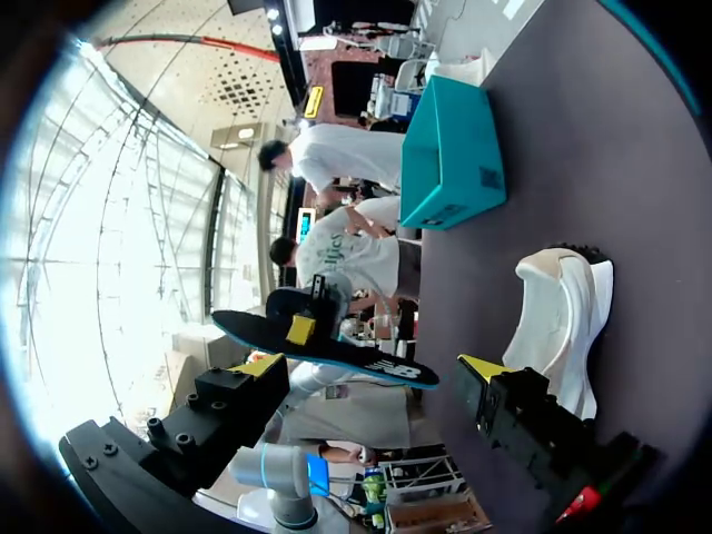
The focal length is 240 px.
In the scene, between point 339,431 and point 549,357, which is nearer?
point 549,357

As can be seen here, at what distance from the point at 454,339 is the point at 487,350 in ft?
0.568

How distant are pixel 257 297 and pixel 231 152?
15.043ft

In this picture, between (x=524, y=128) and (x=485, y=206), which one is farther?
(x=485, y=206)

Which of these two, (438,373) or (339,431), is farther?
(339,431)

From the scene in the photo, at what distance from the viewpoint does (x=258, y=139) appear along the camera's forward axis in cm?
524.1

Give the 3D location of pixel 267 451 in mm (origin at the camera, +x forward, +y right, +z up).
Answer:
(365, -230, -389)

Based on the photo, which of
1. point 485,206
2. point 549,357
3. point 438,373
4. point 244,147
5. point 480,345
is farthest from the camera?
point 244,147

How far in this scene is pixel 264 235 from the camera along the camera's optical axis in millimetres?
6527

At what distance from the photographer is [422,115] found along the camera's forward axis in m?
0.527

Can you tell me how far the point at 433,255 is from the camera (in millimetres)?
818

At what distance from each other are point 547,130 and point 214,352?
6.134 meters

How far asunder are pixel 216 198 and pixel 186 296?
2.813m

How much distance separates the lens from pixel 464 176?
0.369 m

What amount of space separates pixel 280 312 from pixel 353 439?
0.840m

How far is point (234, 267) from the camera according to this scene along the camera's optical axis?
20.102 ft

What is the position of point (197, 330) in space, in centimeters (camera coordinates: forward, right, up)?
(438.3, -422.4, -138.3)

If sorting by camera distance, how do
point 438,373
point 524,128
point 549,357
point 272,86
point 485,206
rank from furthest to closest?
1. point 272,86
2. point 438,373
3. point 485,206
4. point 524,128
5. point 549,357

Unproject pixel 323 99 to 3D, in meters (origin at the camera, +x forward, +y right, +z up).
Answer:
(4.873, -1.308, 4.632)

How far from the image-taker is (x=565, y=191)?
22.9 cm

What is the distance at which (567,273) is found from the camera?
16.2cm

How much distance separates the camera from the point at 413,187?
2.389ft

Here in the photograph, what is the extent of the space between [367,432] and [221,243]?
21.608ft
